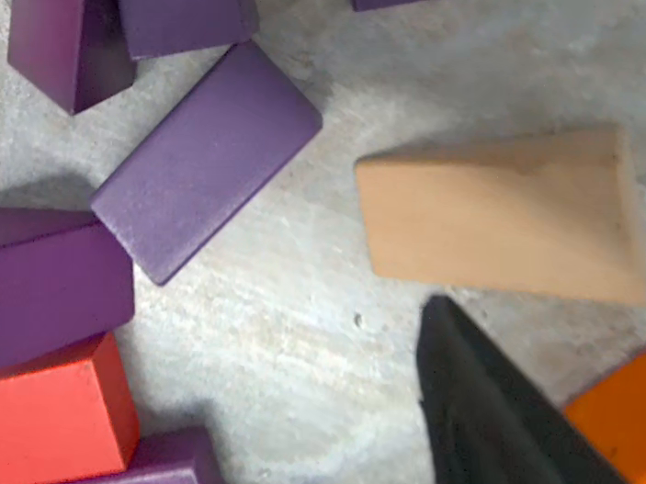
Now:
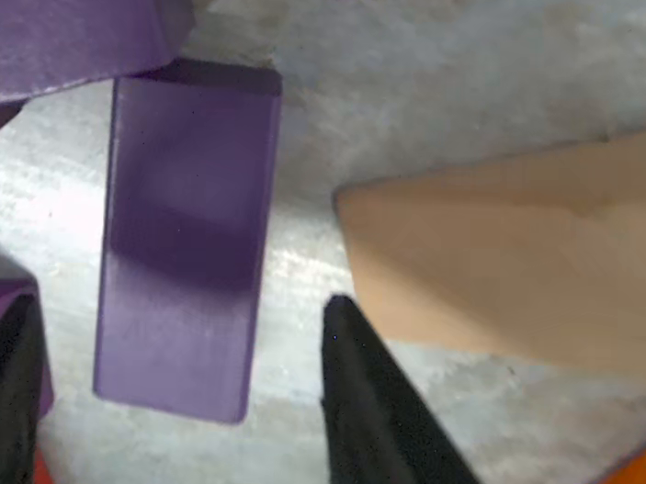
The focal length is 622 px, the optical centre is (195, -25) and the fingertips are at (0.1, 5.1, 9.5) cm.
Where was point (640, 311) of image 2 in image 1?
[564, 245]
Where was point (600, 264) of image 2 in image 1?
[535, 208]
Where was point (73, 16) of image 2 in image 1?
[187, 7]
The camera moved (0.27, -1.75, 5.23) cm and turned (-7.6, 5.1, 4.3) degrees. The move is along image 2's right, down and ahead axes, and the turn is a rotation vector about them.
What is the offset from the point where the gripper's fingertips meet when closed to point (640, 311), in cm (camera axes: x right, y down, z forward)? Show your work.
Same point in image 1: (564, 245)
Lens distortion: small
Without the rotation = (564, 245) rotated by (7.6, -5.1, -4.3) degrees = (493, 118)
Shift in y = 118 - 311 = -193 px
Pixels from centre = 118 - (-25) = 143 px
Depth = (focal length * move down - pixels from centre * move ahead) / shift = (622 * (-1.75) - 143 * 5.23) / (-193) = (-1088.5 - 747.89) / (-193) = -1836.39 / (-193) = 9.5 cm
Right of the camera: about 6.9 cm
Down from the camera: about 4.8 cm
Offset = (right, down, depth) - fingertips = (6.9, 4.8, 9.5) - (0.1, 5.1, 9.5) = (6.8, -0.3, 0.0) cm
Between the fingers? no
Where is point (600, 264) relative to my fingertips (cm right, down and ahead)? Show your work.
Same point in image 1: (535, 208)
Lens distortion: small
Without the rotation = (535, 208) rotated by (7.6, -5.1, -4.3) degrees = (468, 88)
Shift in y = 88 - 264 = -176 px
Pixels from centre = 88 - (-25) = 113 px
Depth = (focal length * move down - pixels from centre * move ahead) / shift = (622 * (-1.75) - 113 * 5.23) / (-176) = (-1088.5 - 590.99) / (-176) = -1679.49 / (-176) = 9.5 cm
Right of the camera: about 6.3 cm
Down from the camera: about 4.2 cm
Offset = (right, down, depth) - fingertips = (6.3, 4.2, 9.5) - (0.1, 5.1, 9.5) = (6.2, -0.9, 0.0) cm
Between the fingers? no
